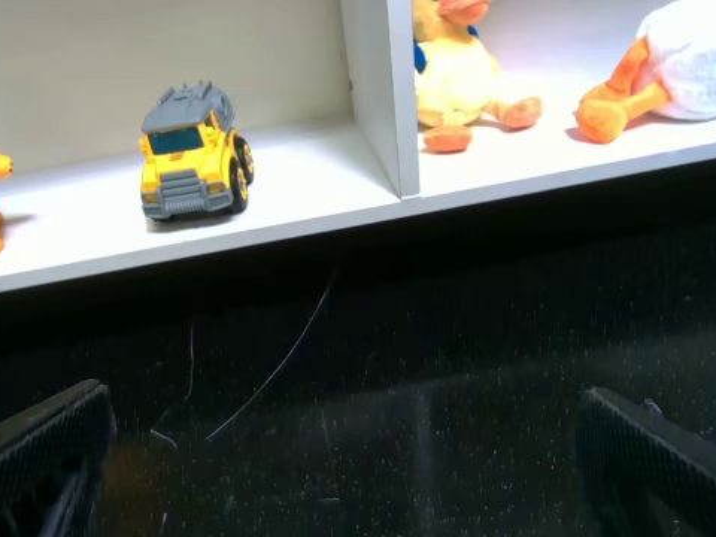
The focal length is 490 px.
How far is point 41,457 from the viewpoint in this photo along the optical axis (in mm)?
72

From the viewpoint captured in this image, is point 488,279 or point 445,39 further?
point 488,279

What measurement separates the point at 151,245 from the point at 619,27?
16.22 inches

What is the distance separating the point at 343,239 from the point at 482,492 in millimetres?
268

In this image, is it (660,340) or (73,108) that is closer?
(660,340)

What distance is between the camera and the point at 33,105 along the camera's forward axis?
0.404m

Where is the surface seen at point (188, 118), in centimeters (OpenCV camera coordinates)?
(-9.9, -8.7, 27.3)

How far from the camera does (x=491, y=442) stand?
0.270 metres

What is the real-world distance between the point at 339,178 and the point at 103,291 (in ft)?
0.815

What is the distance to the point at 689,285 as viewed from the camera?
1.197 ft

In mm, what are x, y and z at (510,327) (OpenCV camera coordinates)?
(105, 41, 345)

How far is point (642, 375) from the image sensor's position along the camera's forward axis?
0.301 m

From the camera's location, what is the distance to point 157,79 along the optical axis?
41.5 cm

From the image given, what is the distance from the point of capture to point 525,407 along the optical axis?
0.941 feet

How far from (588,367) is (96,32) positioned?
0.450 meters

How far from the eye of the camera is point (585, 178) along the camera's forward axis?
313mm

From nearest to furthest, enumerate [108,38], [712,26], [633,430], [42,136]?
[633,430]
[712,26]
[108,38]
[42,136]

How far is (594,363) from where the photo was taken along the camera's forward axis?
31.2cm

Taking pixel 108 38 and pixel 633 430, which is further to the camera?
pixel 108 38

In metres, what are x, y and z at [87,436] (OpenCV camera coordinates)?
(-0.050, 0.031, 0.085)

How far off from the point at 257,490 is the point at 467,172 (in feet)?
0.753

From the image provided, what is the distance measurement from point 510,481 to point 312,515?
10.1 centimetres

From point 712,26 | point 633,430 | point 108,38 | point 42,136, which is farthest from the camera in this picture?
point 42,136
